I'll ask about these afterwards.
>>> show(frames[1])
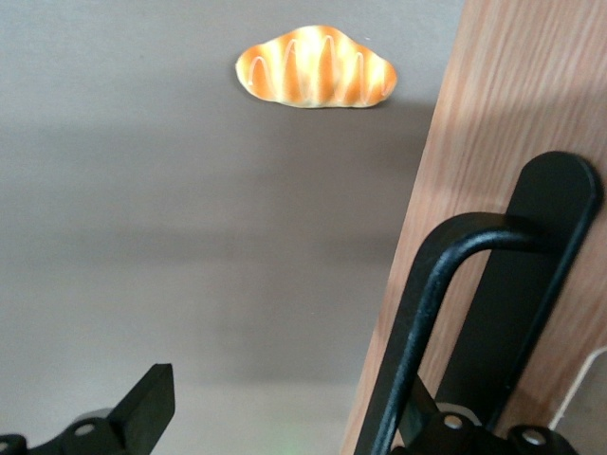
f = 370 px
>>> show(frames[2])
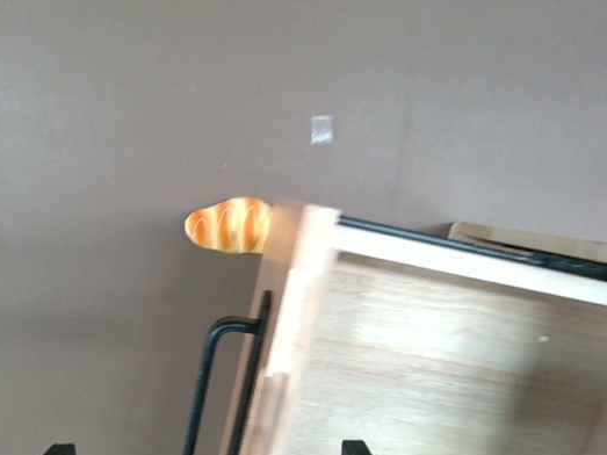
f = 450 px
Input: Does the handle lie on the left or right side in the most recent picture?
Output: left
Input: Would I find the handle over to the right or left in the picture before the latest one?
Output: right
